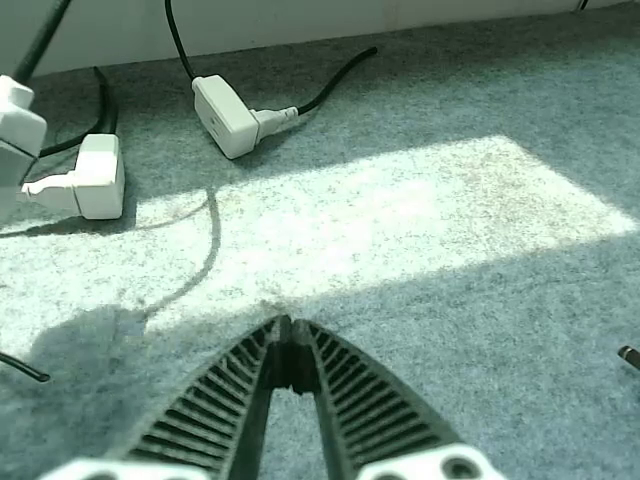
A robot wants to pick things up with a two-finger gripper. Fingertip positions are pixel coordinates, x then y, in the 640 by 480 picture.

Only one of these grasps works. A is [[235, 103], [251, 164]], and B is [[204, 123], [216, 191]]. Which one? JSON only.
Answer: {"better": "A", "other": "finger_hits_object"}

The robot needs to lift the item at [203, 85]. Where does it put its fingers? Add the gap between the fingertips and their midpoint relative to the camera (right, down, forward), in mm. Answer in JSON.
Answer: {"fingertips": [[190, 116], [307, 116]], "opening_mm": 83, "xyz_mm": [-58, -88, 320]}

